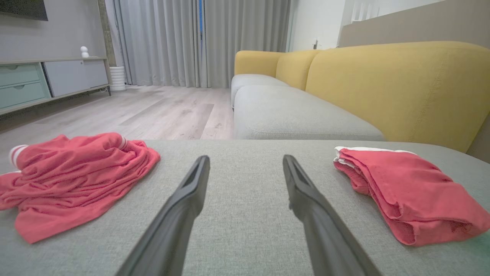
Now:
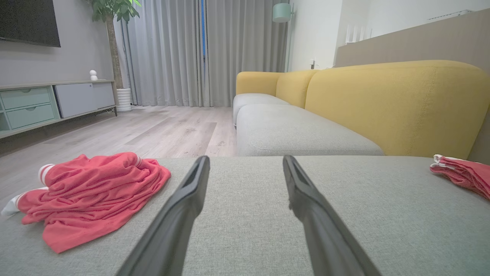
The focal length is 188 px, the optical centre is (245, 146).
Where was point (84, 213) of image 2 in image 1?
[60, 199]
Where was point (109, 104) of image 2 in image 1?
[102, 83]
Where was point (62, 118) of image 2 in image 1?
[53, 97]
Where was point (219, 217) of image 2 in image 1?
[211, 205]
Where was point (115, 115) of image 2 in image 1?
[108, 94]
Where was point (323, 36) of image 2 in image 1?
[328, 13]
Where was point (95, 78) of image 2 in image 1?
[87, 55]
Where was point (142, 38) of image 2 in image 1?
[136, 12]
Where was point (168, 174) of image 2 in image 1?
[157, 157]
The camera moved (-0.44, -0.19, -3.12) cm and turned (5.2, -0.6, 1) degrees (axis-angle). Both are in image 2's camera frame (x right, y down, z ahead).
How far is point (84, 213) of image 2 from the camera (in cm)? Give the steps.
Same point in image 1: (60, 199)
Lens distortion: too large to triangulate
Depth: about 25.1 cm
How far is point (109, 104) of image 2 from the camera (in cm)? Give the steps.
Same point in image 1: (102, 83)
Lens distortion: small
Corrected for the turn = (102, 83) rotated by (-5.2, 0.6, -1) degrees = (108, 104)
Disparity in x = 108 - 109 = -1 px, too small to triangulate
Depth: about 247.8 cm
